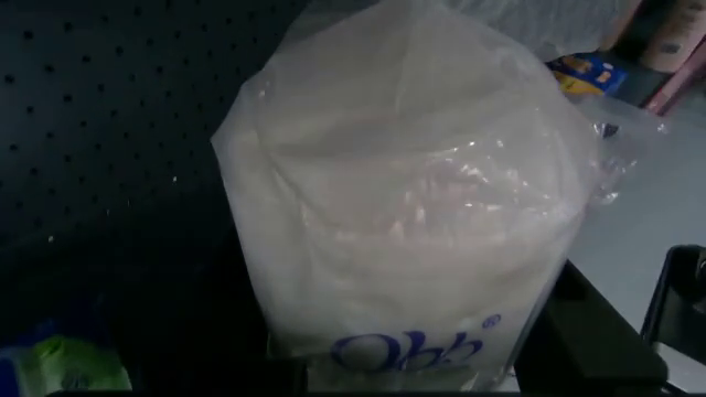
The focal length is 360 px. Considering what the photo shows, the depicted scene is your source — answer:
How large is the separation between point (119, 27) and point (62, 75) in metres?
0.06

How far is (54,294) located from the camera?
13.51 inches

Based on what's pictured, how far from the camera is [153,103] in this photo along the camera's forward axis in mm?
346

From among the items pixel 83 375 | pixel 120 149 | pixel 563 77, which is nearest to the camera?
pixel 83 375

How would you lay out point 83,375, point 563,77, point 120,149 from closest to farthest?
point 83,375 → point 120,149 → point 563,77

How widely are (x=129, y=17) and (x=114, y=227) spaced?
0.21 meters

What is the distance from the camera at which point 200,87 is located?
0.37m

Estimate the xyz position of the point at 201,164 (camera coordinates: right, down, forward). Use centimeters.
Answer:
(-17.9, -4.6, 42.1)

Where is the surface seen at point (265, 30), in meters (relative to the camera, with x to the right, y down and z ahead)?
(-0.094, -0.184, 0.380)

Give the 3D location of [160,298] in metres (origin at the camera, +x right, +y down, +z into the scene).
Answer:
(-0.189, 0.092, 0.350)

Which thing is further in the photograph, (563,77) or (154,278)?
(563,77)

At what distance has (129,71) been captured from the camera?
316mm

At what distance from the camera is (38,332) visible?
0.27 meters

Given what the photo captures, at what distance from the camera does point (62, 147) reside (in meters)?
0.31

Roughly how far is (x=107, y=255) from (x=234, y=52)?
0.818 ft

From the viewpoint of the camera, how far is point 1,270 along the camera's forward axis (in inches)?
13.29

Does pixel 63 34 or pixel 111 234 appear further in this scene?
pixel 111 234

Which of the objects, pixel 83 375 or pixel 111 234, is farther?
pixel 111 234

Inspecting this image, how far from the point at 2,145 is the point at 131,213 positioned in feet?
0.42

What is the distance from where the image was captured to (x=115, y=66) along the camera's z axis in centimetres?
30.6

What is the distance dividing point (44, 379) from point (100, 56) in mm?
247

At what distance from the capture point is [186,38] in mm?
332

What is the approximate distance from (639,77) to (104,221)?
89.5 centimetres
